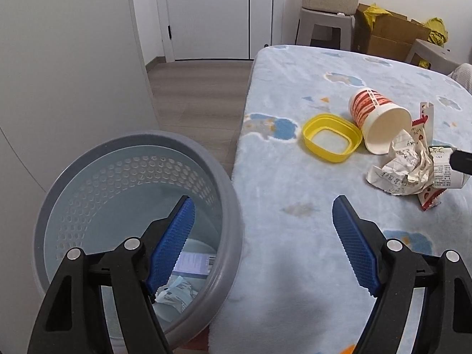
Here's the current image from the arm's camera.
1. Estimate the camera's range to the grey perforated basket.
About 29.1 cm.
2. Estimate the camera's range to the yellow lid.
About 29.5 cm.
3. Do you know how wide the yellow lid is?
About 7.1 cm.
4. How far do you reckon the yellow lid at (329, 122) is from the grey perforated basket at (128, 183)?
About 31.3 cm.
